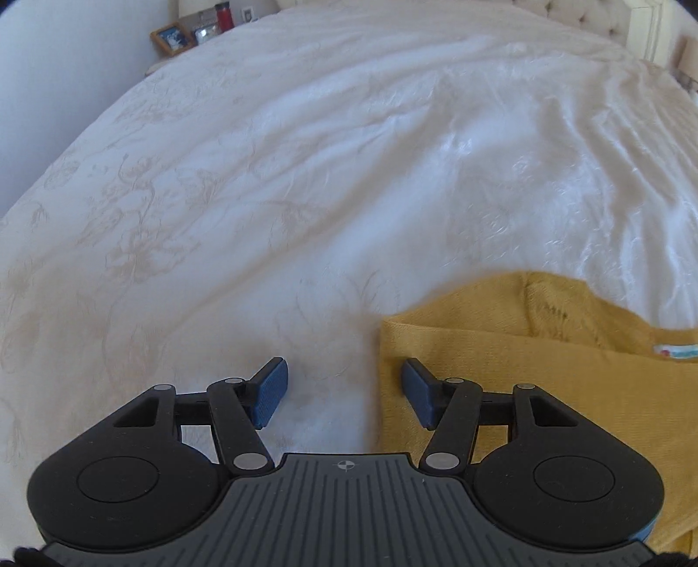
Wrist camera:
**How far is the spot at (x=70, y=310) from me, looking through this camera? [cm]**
Estimated at 17.8 centimeters.

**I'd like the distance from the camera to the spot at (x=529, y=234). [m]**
About 0.189 meters from the camera.

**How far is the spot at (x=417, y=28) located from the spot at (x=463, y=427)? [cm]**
Around 75.1 centimeters, point to point.

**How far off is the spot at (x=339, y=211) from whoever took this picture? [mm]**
It's roughly 209 millimeters from the lens.

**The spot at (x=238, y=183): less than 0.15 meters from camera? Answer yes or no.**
No.

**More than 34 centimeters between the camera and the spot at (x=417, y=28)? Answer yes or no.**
Yes.

